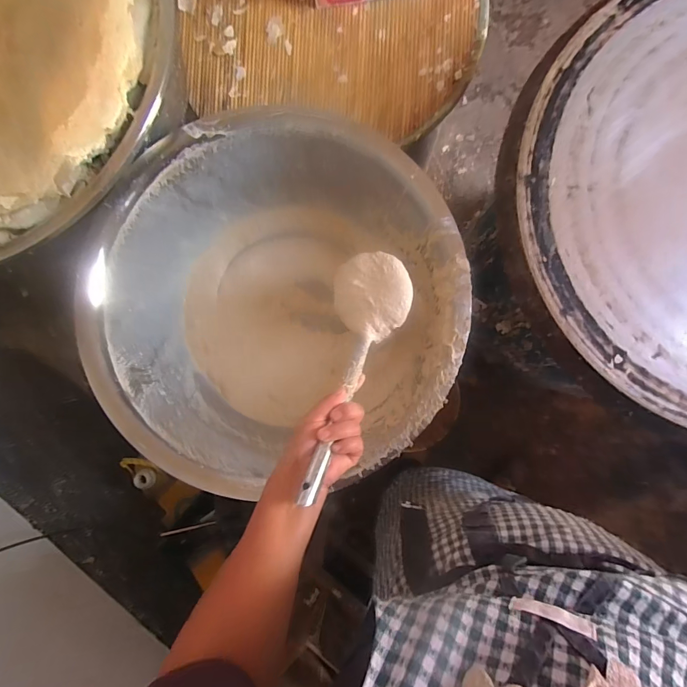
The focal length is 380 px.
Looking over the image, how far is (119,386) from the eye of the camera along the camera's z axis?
1.803 ft

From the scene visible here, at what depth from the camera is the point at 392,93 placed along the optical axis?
71.2cm

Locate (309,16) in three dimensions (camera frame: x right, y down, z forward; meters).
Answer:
(-0.064, -0.617, 0.732)

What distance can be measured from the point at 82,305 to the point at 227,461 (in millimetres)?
308

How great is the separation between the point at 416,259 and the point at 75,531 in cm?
86.9

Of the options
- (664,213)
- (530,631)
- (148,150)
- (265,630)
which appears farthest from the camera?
(148,150)

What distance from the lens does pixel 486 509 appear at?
1.316ft

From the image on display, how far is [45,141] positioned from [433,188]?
50.0cm

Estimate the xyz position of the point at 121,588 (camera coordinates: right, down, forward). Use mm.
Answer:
(-428, 472, 716)

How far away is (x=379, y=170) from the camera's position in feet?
1.893

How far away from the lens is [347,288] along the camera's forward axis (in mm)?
529

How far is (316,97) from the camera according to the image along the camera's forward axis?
2.365 feet

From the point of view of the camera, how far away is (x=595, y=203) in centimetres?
47.8

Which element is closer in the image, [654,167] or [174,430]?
[654,167]

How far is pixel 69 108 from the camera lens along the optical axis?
483 mm

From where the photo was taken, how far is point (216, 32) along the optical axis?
2.411ft

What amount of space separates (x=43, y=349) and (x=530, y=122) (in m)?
1.496

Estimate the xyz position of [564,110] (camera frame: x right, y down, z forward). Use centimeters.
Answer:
(28.2, -29.8, 49.4)

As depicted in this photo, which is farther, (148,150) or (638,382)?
(148,150)

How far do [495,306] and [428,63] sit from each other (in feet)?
1.525

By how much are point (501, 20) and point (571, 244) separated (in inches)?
49.93

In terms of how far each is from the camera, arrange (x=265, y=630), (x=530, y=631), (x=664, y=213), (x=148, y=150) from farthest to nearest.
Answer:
(x=148, y=150)
(x=664, y=213)
(x=265, y=630)
(x=530, y=631)

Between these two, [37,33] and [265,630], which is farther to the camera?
[37,33]
